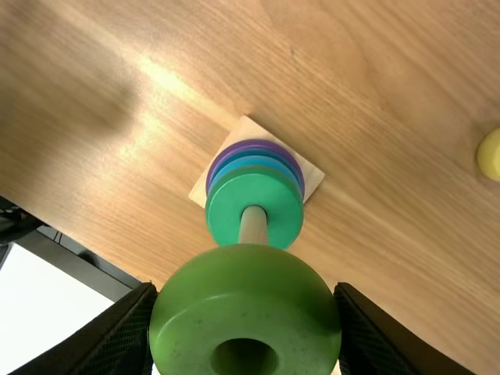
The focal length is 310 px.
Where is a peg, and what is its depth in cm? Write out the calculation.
Location: (253, 225)
Opposite edges: (241, 224), (266, 225)
Apparent size = sqrt((266 - 241)^2 + (225 - 224)^2) = 25 px
Real size ≈ 1.4 cm
Distance = focal length * real size / apparent size = 310 * 1.4 / 25 = 17.4 cm
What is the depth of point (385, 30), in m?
0.24
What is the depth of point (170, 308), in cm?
7.3
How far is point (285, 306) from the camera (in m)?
0.07
